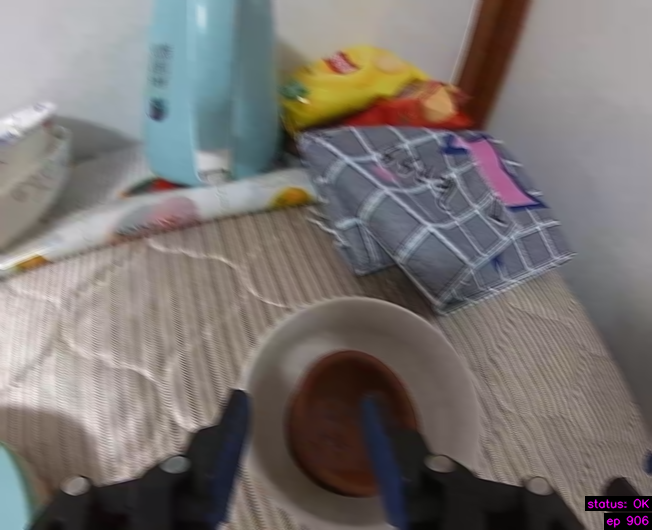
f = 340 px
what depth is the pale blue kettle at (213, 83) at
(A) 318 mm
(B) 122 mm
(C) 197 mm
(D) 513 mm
(C)
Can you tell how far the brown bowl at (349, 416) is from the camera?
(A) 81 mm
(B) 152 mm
(B)
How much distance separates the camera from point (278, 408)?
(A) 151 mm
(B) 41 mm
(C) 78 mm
(A)
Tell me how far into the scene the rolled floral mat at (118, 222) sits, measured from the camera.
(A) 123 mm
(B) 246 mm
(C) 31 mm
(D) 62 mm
(B)
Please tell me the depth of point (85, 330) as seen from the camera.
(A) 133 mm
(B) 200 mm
(B)
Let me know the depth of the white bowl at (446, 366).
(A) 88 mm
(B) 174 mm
(B)
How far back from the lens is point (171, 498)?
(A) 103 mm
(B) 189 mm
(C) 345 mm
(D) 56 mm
(D)
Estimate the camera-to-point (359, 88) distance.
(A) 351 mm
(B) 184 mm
(A)
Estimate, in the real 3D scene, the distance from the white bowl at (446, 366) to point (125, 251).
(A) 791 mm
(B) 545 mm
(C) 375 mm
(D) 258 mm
(D)
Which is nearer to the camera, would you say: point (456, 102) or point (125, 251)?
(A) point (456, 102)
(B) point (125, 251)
(B)
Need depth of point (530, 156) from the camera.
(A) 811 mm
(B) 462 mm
(B)
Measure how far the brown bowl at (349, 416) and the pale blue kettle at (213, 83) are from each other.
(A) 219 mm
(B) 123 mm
(A)
